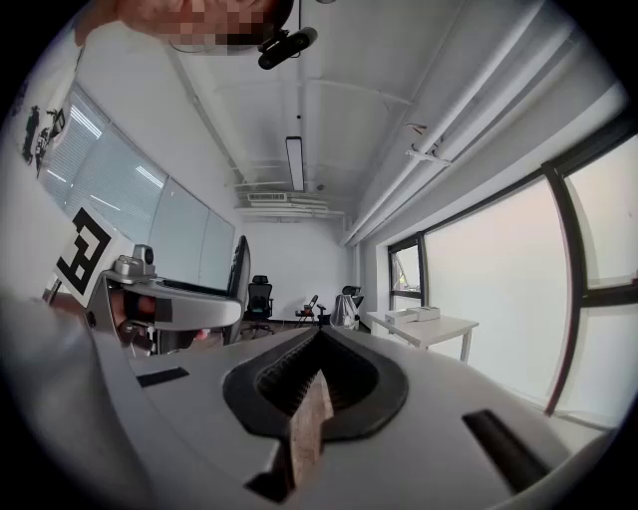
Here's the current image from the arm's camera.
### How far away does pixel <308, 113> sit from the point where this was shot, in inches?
approximately 66.1 inches

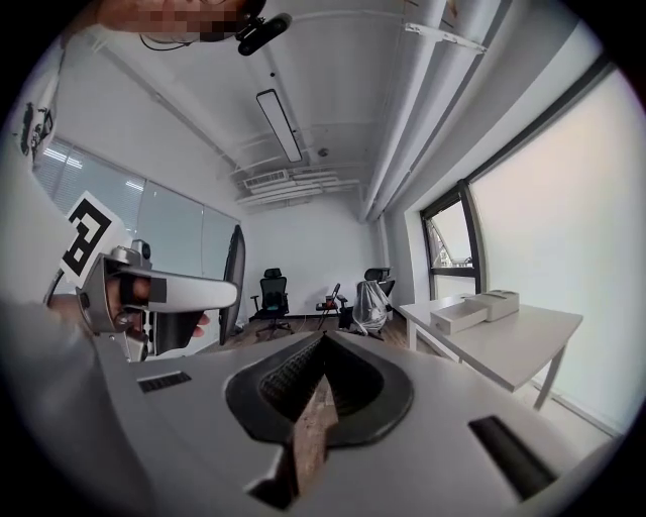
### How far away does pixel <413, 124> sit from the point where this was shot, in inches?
approximately 32.8 inches

